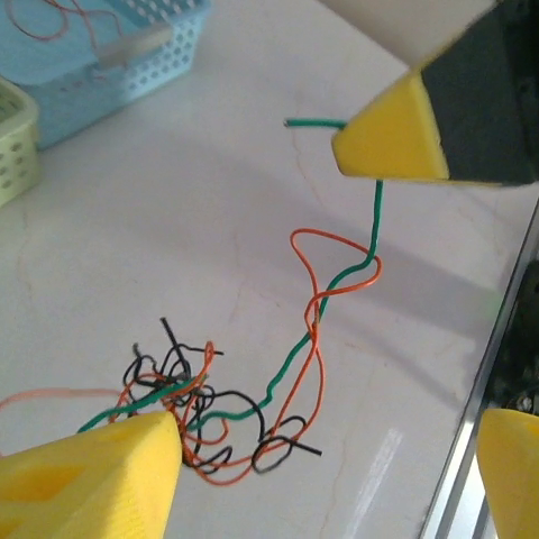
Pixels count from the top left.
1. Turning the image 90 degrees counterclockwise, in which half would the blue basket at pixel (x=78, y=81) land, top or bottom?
Bottom.
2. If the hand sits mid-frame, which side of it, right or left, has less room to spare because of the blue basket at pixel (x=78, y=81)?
Left.
